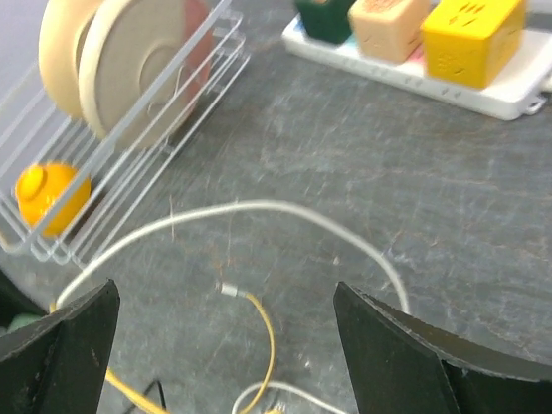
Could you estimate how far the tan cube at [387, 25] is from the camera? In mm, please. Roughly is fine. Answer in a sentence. I'd say 366 millimeters.
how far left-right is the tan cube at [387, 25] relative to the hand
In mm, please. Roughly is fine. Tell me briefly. 152 millimeters to the right, approximately.
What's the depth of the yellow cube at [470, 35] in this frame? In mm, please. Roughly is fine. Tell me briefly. About 312 millimeters.
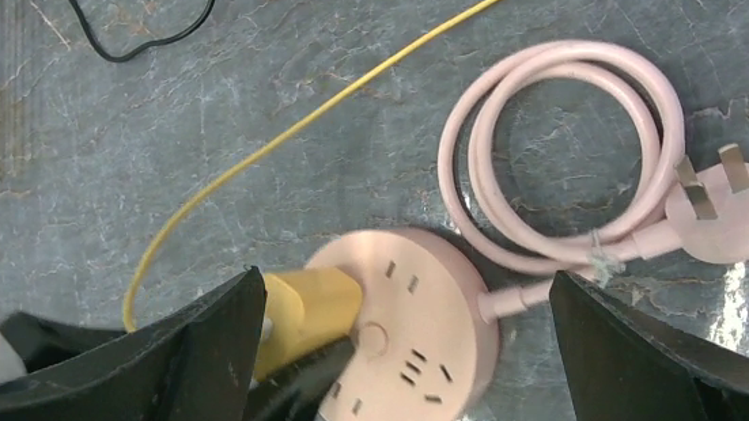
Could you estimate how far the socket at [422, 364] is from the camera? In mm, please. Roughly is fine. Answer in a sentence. I'd say 230 millimeters.
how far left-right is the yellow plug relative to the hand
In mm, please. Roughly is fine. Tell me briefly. 38 millimeters to the left, approximately.
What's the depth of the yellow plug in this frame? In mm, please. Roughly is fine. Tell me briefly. About 210 millimeters.
